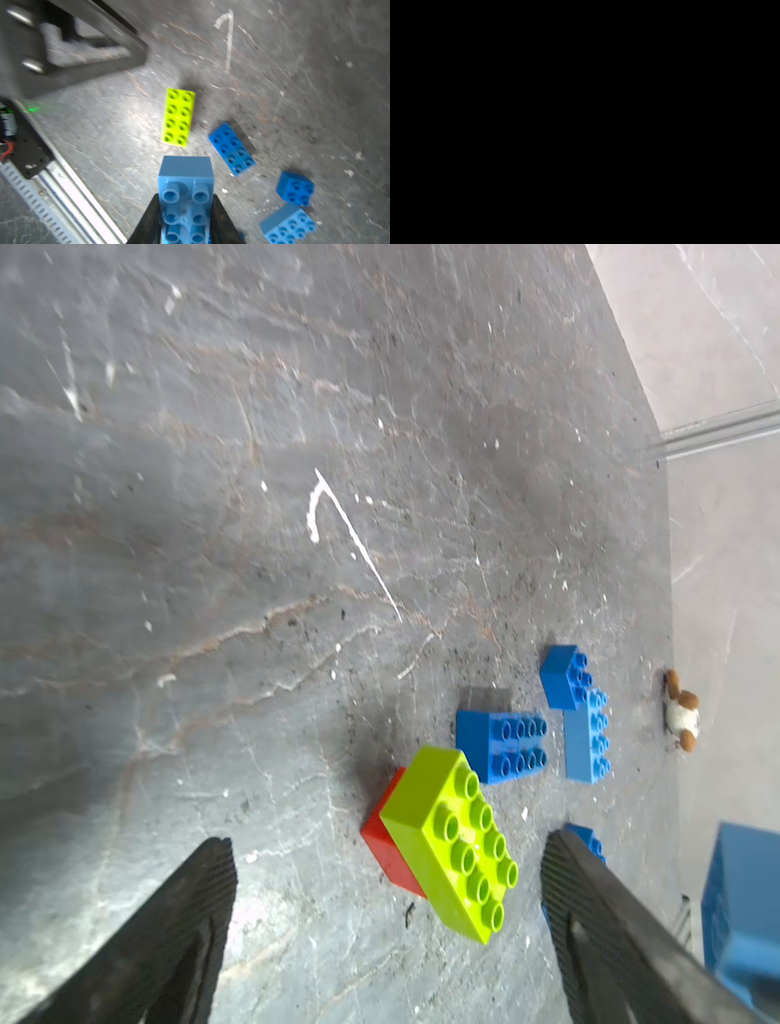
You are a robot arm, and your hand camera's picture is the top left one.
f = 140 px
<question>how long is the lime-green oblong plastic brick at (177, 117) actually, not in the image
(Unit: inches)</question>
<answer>2.5 inches</answer>
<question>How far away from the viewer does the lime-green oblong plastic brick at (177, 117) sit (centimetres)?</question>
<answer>16.5 centimetres</answer>
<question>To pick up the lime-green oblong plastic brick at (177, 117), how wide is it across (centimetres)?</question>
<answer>3.4 centimetres</answer>
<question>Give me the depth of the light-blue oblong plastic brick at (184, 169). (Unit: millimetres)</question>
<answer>84 millimetres</answer>
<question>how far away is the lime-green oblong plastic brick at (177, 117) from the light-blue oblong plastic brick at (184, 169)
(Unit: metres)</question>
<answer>0.088 metres</answer>
